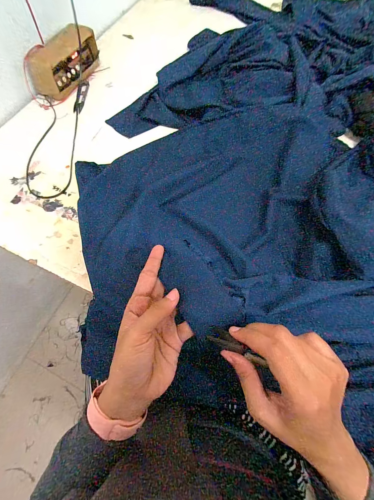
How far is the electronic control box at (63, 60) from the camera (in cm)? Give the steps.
Edges: (31, 84), (96, 41)
Actual size ≈ 19.1 cm
Apparent size = sqrt((96 - 31)^2 + (84 - 41)^2) = 78 px
Focal length ≈ 230 px
Depth = focal length * actual size / apparent size = 230 * 19.1 / 78 = 56.3 cm
